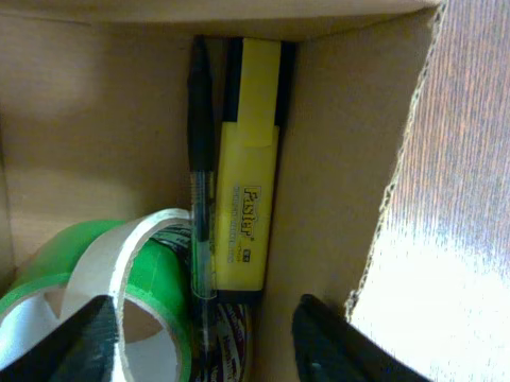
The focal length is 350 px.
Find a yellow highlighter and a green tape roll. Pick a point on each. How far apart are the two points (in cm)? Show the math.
Yellow highlighter: pixel (256, 56), depth ≈ 13.3 cm
Green tape roll: pixel (157, 280), depth ≈ 13.9 cm
Difference in the image plane ≈ 9.6 cm
Depth difference = 13.9 - 13.3 = 0.6 cm
Total distance = √(difference in the image plane² + depth difference²) = √(9.6² + 0.6²) = 9.6 cm
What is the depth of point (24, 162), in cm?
16.4
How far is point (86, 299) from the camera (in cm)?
11.0
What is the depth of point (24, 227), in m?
0.175
